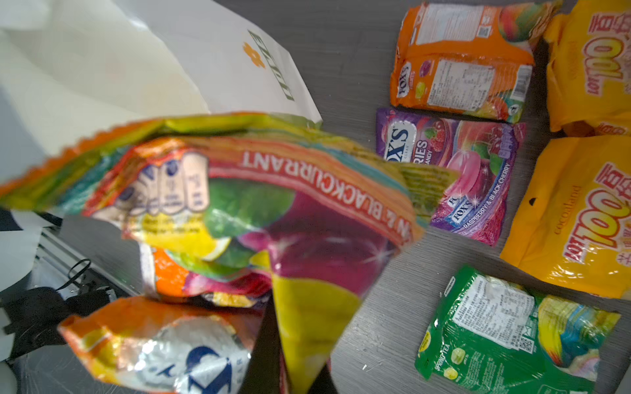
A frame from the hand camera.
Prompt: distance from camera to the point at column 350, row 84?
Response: 0.329 metres

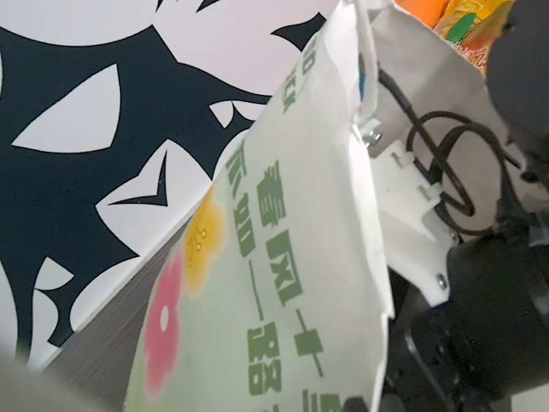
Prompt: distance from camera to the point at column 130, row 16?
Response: 0.474 metres

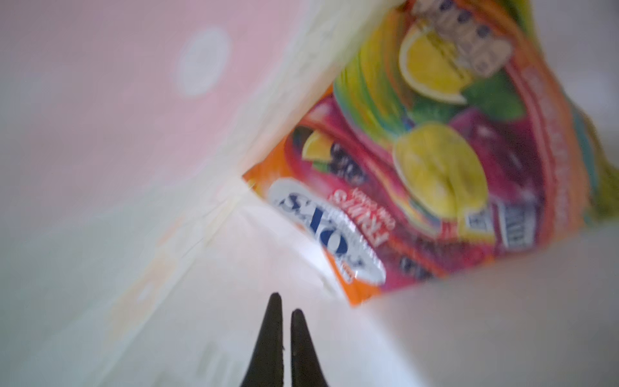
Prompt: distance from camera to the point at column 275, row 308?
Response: 0.079 metres

